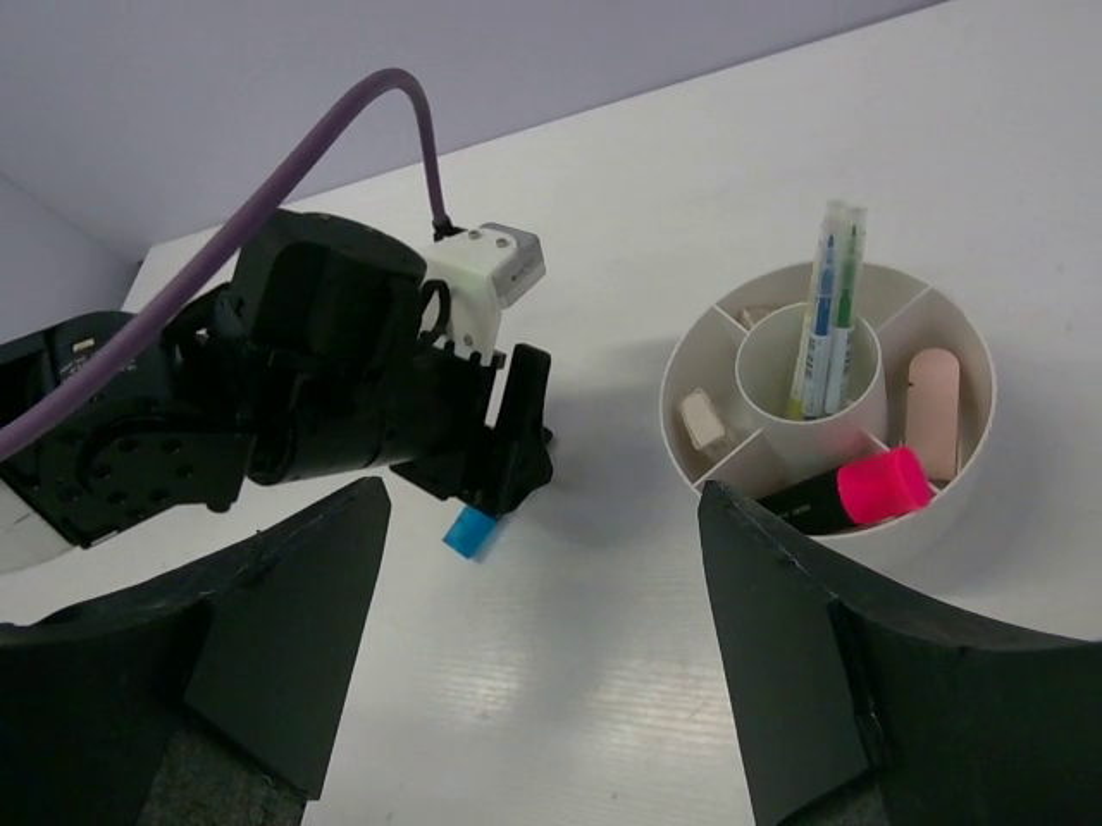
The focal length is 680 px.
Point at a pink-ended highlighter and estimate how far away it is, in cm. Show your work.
Pixel: (866, 491)
Endpoints: (837, 468), (856, 527)
Size in pixels = √((856 − 837)² + (527 − 468)²) = 62 px
True size ≈ 2.6 cm
Depth = focal length × true size / size in pixels = 680 × 2.6 / 62 = 28.5 cm
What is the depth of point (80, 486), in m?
0.232
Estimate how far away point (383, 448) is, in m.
0.322
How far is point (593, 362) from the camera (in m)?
0.493
